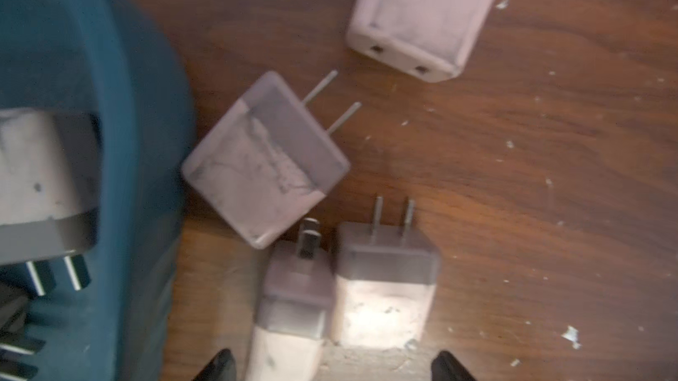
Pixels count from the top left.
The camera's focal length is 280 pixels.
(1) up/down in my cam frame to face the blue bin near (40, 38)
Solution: Up in the wrist-cam view.
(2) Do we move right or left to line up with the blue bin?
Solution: Left, judging by the image.
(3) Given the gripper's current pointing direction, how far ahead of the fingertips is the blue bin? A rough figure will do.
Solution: I'd say 0.05 m.
